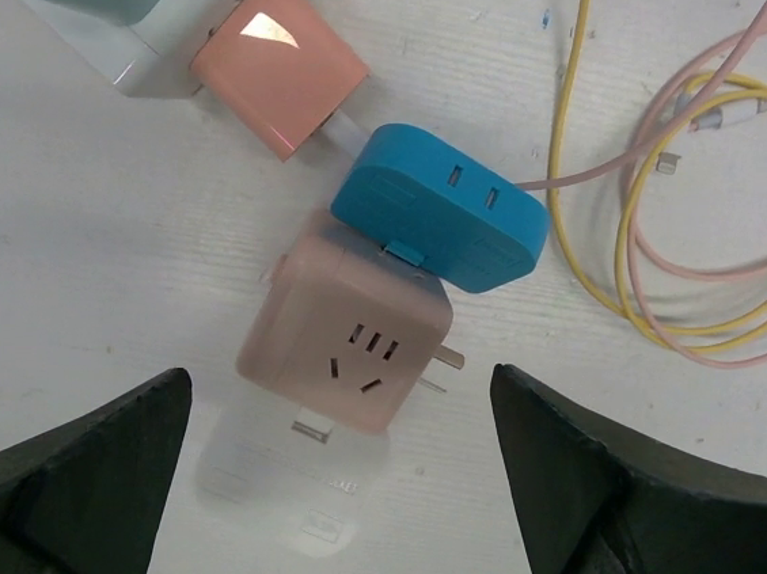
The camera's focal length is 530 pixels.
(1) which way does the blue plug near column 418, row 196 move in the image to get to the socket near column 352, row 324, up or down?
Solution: down
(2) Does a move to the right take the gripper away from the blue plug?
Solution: no
